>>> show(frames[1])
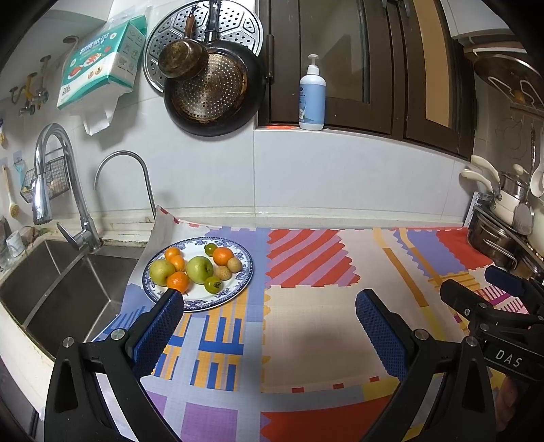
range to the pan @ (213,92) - 33.9 cm
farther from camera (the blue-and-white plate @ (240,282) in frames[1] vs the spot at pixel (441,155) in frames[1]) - the spot at pixel (441,155) in frames[1]
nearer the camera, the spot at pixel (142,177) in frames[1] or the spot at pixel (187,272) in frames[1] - the spot at pixel (187,272) in frames[1]
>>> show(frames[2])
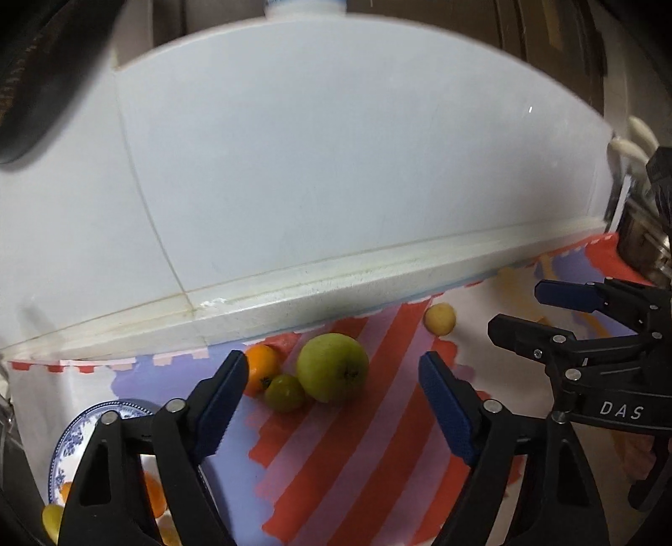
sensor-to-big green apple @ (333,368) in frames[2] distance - 15.5 cm
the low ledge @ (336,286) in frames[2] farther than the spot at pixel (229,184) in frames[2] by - 6.2 cm
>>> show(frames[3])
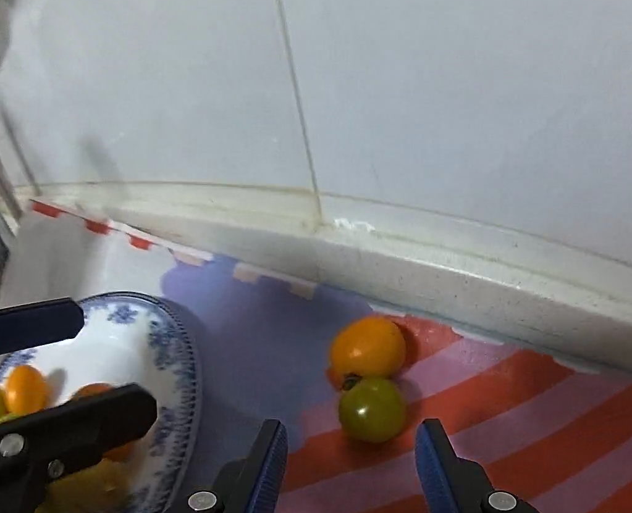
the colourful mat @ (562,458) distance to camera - 12.1 cm
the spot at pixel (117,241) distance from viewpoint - 28.6 cm
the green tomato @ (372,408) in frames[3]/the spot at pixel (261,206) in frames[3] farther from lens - the spot at pixel (261,206) in frames[3]
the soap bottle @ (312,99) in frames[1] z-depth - 38.6 cm
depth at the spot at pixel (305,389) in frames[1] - 19.6 cm
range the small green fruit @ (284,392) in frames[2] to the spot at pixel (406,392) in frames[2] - 8.9 cm
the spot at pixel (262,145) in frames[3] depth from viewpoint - 20.2 cm
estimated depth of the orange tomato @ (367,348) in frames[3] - 16.2 cm
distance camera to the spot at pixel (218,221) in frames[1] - 51.7 cm
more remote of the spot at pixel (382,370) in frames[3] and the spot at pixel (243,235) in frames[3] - the spot at pixel (243,235) in frames[3]
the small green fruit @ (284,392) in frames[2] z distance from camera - 16.3 cm
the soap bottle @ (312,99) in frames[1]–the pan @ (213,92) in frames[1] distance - 21.2 cm
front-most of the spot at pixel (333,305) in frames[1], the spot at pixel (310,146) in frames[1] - the spot at pixel (333,305) in frames[1]
